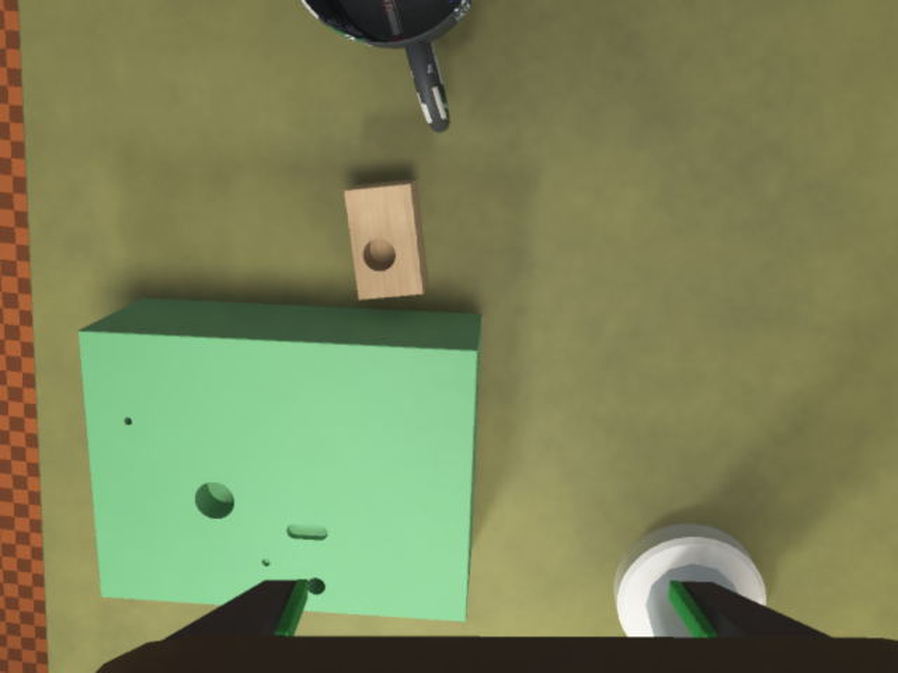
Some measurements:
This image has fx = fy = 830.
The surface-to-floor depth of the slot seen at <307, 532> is 5 mm.
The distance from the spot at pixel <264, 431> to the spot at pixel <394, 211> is 135 mm.
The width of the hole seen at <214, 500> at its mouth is 22 mm.
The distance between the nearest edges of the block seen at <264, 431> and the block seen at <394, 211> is 13 mm.
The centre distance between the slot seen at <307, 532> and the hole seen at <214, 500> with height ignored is 52 mm.
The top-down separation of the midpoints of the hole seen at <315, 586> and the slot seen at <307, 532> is 33 mm.
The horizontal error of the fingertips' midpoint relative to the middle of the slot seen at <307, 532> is 163 mm.
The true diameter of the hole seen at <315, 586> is 11 mm.
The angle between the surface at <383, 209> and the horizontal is 0°.
